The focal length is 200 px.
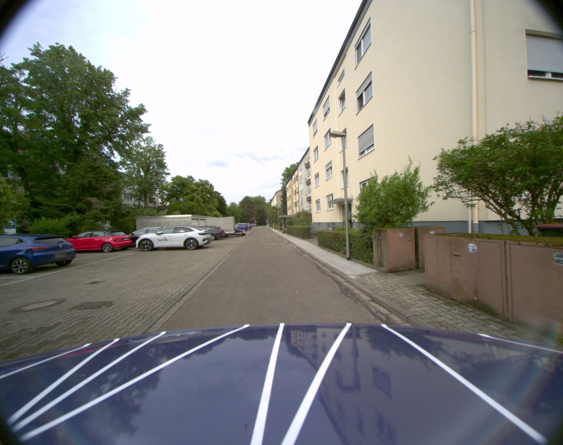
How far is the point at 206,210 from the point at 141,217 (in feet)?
79.7

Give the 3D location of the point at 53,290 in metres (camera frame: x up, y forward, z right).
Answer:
(-1.94, 5.88, -6.83)

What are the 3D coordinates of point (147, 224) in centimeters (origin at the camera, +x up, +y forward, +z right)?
(2, 2142, -1465)

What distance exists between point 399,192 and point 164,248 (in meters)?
13.0

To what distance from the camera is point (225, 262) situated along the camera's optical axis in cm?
853

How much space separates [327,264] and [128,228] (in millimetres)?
22657

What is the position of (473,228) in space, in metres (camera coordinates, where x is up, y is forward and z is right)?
(-0.10, 5.53, 5.34)

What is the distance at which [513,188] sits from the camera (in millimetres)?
2673

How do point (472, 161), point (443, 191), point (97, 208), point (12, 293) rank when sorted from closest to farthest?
point (472, 161)
point (443, 191)
point (12, 293)
point (97, 208)

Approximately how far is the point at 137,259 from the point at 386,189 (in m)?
12.1

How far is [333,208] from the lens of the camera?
648 inches

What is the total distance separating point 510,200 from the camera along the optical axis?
2656 mm

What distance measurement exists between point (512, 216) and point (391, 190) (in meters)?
3.08

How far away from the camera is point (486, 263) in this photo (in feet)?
8.88

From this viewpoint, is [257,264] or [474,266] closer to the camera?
[474,266]

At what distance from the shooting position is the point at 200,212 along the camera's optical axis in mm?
42682

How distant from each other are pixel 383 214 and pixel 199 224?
2316 cm

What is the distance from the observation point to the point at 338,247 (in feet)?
25.9

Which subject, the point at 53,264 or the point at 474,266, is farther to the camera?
the point at 53,264

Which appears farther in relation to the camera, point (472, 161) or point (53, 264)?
point (53, 264)

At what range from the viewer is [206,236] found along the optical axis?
1306 centimetres

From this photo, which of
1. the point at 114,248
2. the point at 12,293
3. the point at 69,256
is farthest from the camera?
the point at 114,248

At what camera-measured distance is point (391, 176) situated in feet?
29.7
